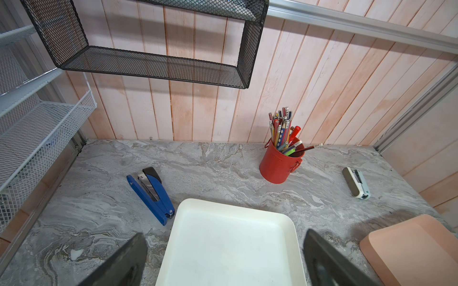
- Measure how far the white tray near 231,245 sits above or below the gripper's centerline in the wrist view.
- down: 24.9 cm
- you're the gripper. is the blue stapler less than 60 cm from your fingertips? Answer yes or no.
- yes
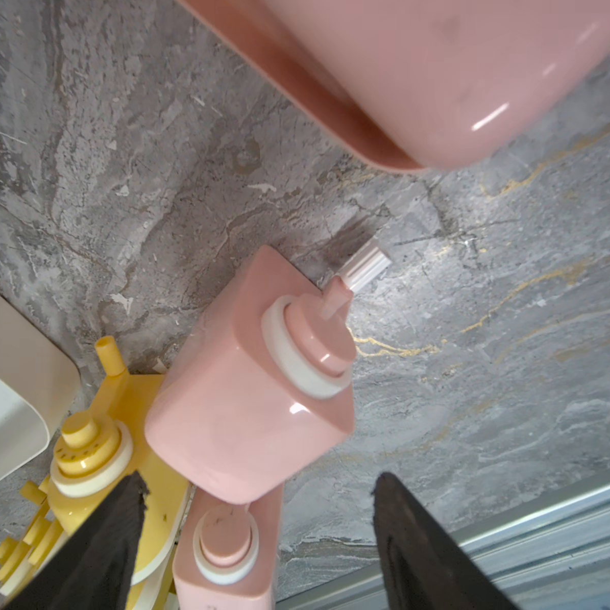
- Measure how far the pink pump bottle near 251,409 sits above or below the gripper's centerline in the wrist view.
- up: 1.2 cm
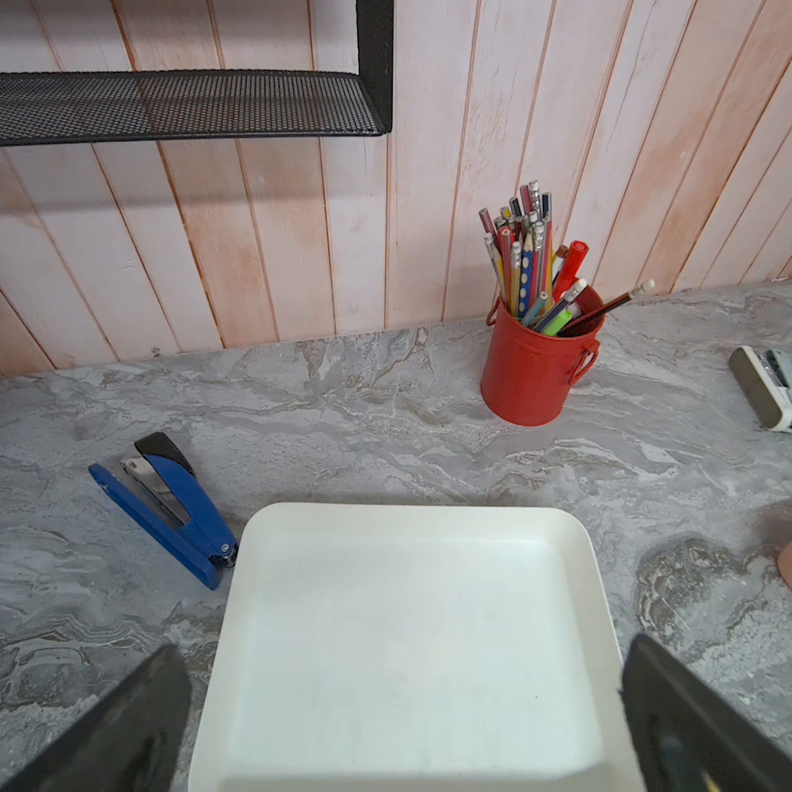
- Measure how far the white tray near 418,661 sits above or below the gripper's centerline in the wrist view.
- down: 20.9 cm
